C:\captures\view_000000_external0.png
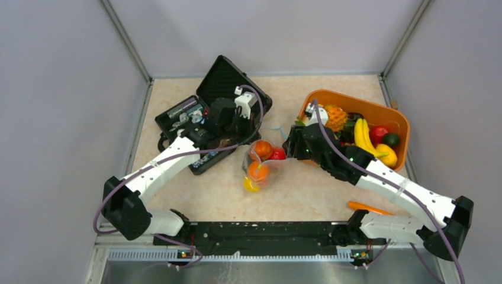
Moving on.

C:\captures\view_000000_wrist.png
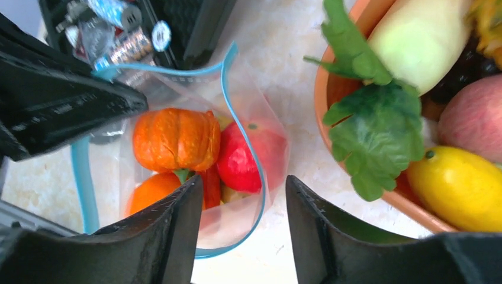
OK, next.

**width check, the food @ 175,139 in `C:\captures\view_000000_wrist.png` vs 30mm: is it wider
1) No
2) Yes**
2

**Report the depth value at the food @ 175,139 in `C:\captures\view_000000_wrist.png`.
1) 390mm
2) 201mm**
2

